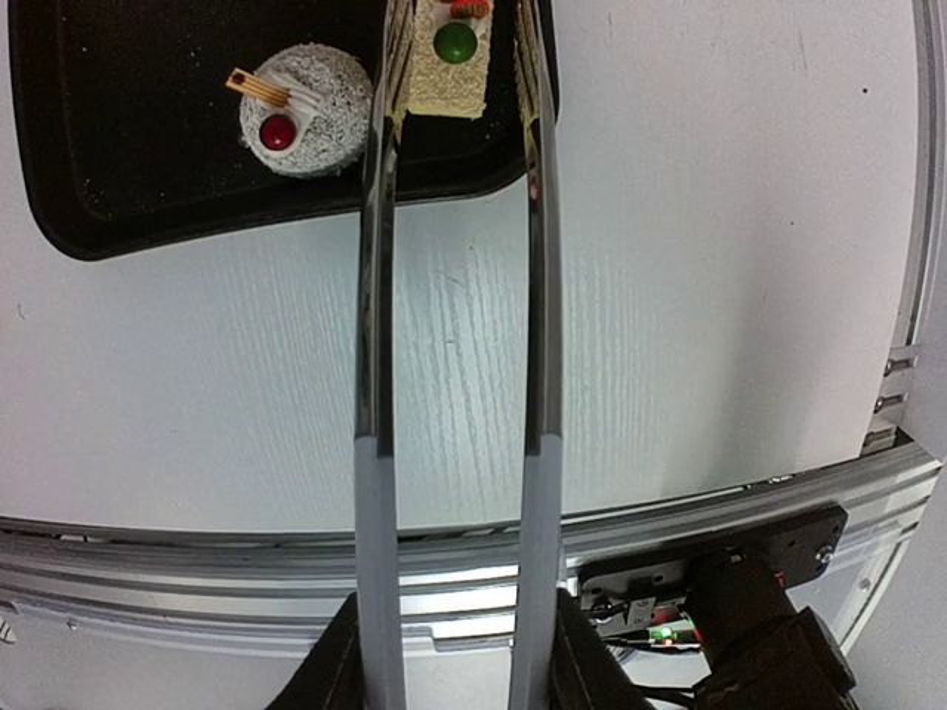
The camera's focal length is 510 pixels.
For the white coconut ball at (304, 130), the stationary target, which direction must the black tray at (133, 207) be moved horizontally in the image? right
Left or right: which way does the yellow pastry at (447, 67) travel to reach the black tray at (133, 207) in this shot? left
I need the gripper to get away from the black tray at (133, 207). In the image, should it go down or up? down
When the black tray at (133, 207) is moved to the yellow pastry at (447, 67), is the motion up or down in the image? up
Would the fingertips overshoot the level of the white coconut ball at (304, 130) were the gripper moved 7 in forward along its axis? Yes
